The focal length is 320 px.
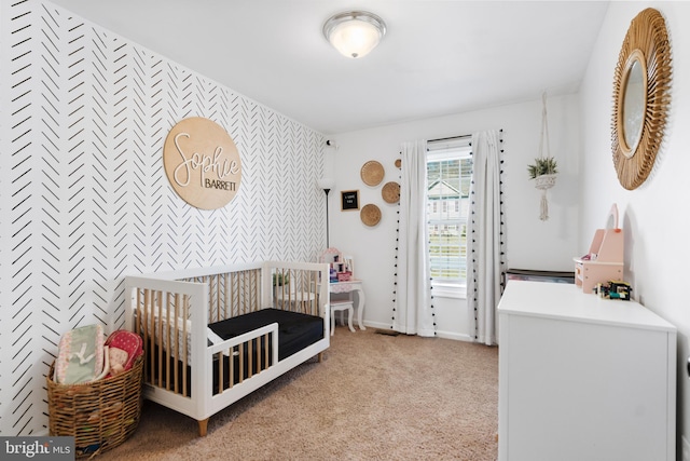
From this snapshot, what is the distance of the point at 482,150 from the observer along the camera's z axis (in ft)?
10.4

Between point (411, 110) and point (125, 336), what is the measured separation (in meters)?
3.08

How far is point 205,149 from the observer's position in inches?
101

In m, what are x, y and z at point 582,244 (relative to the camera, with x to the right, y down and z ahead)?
(1.97, 0.12, 2.61)

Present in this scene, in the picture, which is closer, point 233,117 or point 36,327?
point 36,327

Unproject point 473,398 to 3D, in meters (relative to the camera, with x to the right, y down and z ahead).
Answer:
(0.88, 1.15, 2.15)

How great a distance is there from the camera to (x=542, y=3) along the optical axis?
1713mm

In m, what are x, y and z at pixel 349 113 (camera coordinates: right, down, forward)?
(0.05, -1.24, 3.37)

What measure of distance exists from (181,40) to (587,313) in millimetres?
2633

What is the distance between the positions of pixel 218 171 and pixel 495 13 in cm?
224

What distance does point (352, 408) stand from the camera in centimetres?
203

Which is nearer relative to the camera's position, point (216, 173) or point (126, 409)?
point (126, 409)

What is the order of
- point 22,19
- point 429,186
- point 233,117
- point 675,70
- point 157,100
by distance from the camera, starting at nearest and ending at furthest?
point 675,70, point 22,19, point 157,100, point 233,117, point 429,186

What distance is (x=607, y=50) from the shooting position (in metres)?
1.79

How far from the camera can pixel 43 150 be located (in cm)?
171

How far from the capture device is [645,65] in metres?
1.18

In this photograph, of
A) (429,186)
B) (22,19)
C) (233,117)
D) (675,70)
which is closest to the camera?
(675,70)

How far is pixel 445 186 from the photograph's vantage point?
351 cm

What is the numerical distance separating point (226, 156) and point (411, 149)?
1944mm

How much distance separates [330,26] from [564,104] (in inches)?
91.3

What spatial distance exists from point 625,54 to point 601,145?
0.74 meters

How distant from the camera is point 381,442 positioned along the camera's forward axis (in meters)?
1.71

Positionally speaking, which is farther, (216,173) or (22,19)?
(216,173)
